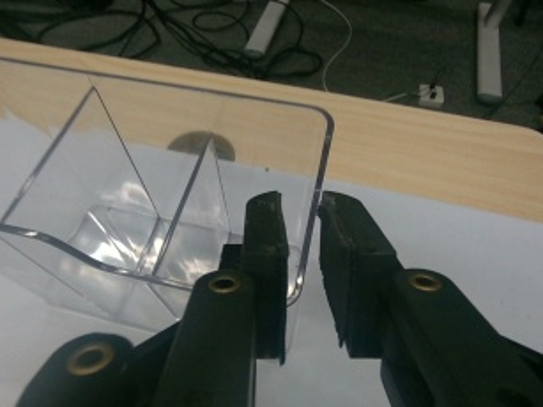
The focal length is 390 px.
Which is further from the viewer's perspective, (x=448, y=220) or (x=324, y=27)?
(x=324, y=27)

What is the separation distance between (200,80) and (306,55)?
1.05 m

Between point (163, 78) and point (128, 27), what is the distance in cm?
123.3

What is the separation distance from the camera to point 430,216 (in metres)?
0.22

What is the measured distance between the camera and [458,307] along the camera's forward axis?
61mm

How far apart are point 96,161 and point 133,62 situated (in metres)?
0.19

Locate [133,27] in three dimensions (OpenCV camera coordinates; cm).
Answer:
(-48.8, -62.2, 134.1)

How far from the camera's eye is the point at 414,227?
0.696 ft

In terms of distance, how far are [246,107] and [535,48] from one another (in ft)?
5.08

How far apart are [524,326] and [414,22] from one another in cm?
143.2

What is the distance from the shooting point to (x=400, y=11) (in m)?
1.40

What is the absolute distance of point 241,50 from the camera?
50.32 inches

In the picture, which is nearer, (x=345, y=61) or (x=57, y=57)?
(x=57, y=57)

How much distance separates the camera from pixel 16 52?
0.33m

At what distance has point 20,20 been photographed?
53.55 inches

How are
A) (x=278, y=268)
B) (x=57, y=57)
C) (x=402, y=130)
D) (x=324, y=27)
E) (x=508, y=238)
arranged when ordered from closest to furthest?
1. (x=278, y=268)
2. (x=508, y=238)
3. (x=402, y=130)
4. (x=57, y=57)
5. (x=324, y=27)

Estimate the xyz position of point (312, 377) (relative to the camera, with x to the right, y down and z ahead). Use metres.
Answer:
(0.018, 0.078, 0.173)

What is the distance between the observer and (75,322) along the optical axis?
0.610 feet

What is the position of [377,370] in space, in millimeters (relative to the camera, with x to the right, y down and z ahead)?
(48, 76, 174)

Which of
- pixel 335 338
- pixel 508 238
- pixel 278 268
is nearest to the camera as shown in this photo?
pixel 278 268

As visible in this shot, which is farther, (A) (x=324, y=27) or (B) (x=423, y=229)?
(A) (x=324, y=27)

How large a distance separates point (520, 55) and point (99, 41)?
4.629ft

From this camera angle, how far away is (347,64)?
1.25m
